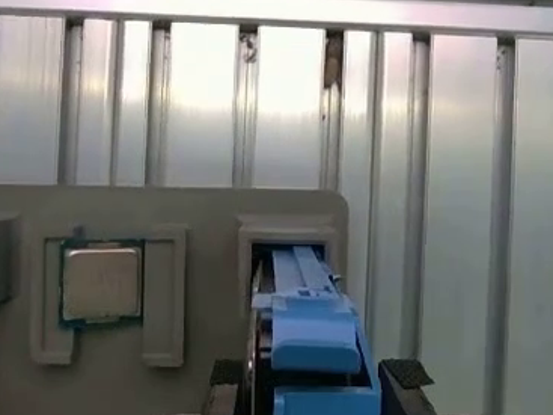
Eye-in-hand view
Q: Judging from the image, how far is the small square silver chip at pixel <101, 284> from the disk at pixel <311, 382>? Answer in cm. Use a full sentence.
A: The distance from the small square silver chip at pixel <101, 284> to the disk at pixel <311, 382> is 15.3 cm.
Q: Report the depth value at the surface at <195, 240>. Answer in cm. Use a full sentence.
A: The scene depth at the surface at <195, 240> is 26.5 cm.
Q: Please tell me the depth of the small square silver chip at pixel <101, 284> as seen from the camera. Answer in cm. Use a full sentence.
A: Measured from the camera, the small square silver chip at pixel <101, 284> is 25.8 cm away.
